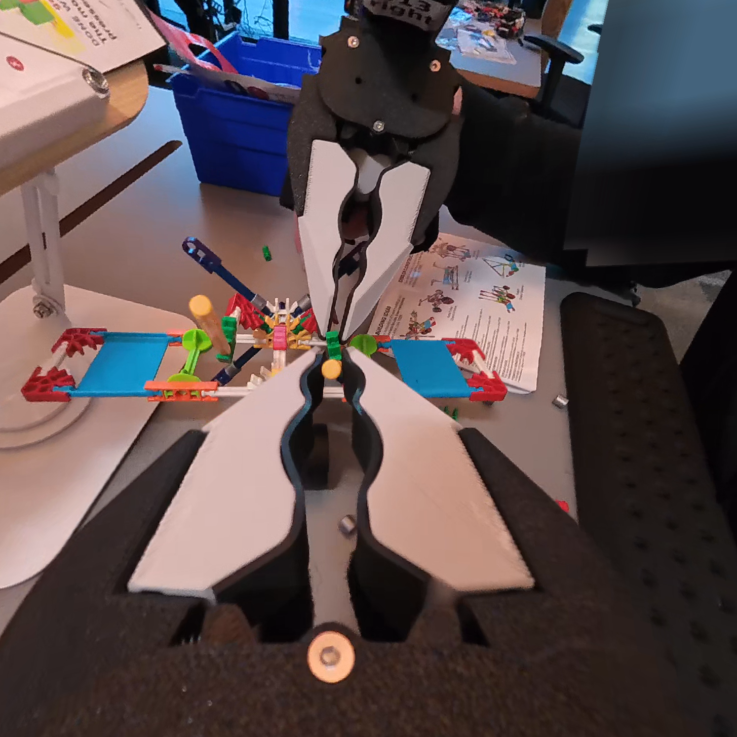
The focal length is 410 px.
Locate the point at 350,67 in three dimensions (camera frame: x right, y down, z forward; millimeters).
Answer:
(-11, -153, 220)

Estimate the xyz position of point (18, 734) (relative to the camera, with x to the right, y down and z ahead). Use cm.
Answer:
(-4.1, 4.3, 4.2)

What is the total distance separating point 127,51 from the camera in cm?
24.5

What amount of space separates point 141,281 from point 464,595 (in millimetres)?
401

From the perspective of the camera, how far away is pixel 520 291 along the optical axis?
0.42m

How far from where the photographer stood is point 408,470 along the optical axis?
8.4 centimetres

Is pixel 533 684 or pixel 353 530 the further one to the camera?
pixel 353 530

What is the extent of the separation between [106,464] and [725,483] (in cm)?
42.6

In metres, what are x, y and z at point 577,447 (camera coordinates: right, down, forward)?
(0.157, 0.062, 0.320)

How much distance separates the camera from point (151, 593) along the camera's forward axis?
5.8cm

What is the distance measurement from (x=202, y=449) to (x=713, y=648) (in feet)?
0.98

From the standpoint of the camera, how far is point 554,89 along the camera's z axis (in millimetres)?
1786

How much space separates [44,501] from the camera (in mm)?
229

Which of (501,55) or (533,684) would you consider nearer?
(533,684)

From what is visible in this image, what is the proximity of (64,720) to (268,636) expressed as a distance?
19.9 centimetres

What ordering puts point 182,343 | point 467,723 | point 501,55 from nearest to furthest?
point 467,723, point 182,343, point 501,55

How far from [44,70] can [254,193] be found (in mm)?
305

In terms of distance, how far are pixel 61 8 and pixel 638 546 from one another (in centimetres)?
45.0

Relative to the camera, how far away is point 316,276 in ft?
0.72

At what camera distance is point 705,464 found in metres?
0.31

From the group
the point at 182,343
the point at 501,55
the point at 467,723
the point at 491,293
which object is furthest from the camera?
the point at 501,55

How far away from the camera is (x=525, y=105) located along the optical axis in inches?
13.87

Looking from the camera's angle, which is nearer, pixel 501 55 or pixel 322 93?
pixel 322 93
